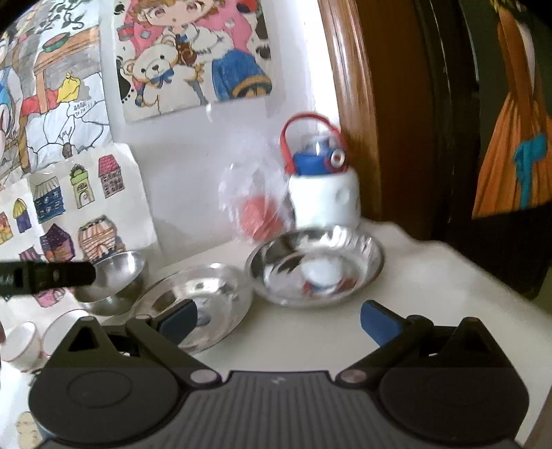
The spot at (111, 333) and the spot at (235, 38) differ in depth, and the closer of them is the spot at (111, 333).
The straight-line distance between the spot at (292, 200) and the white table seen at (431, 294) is 246 mm.
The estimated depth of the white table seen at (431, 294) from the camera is 243 mm.
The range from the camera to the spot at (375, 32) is 293 mm.
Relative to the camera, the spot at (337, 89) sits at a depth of 376 mm.
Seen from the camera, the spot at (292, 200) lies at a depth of 398 mm.
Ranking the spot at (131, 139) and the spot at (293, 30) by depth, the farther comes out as the spot at (293, 30).
